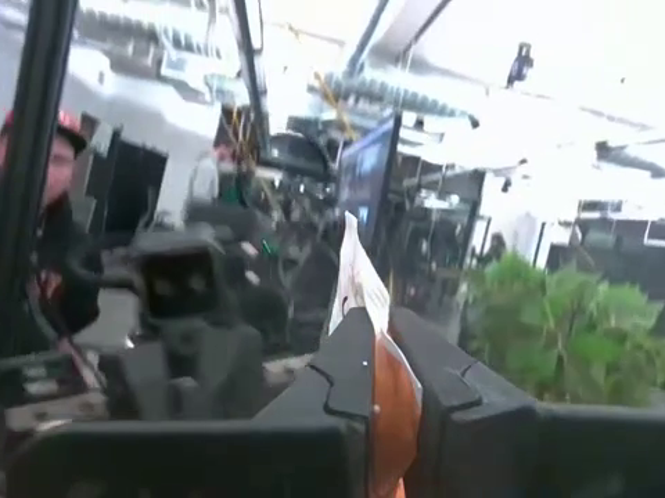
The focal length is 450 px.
The camera's distance to point (619,140) is greater than its distance to point (226,280) by 406 cm.
The camera sees point (280,47) at a depth of 419 cm.
The distance from the camera to point (595,192) is 457 cm.
As the crow flies, point (226,280) to point (610,246) is 516 cm.
Point (595,192) and point (383,192) sit about 448 cm from each other.
Weighing point (105,86) against point (383,192) for camera distance, the nearer is point (383,192).
The estimated depth of point (610,246) from the camera is 453 cm.
